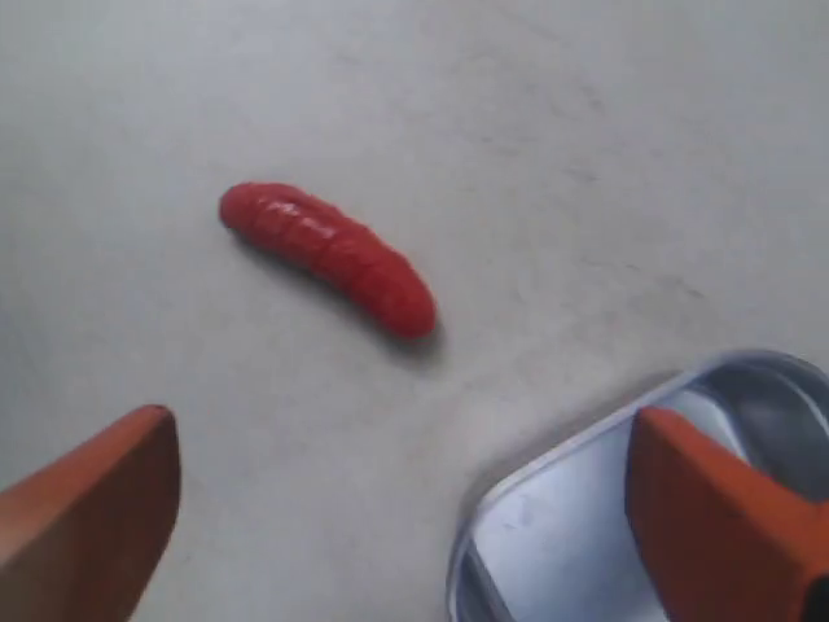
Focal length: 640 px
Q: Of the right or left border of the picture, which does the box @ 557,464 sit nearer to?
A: Right
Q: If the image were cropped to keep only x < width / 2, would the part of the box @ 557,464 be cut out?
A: Yes
